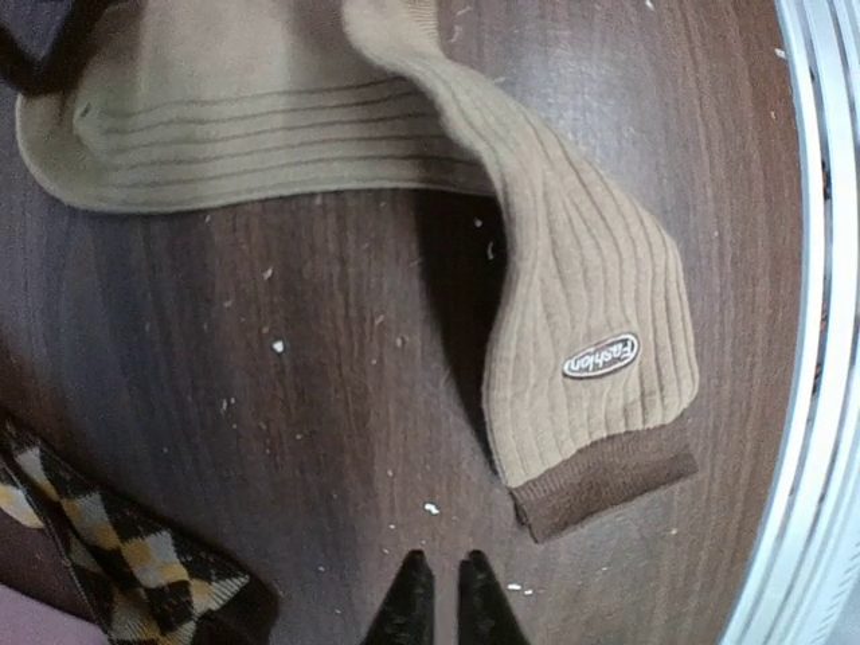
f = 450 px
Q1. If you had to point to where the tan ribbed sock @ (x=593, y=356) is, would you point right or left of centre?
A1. right

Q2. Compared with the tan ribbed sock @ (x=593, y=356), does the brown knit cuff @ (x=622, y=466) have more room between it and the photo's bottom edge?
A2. no

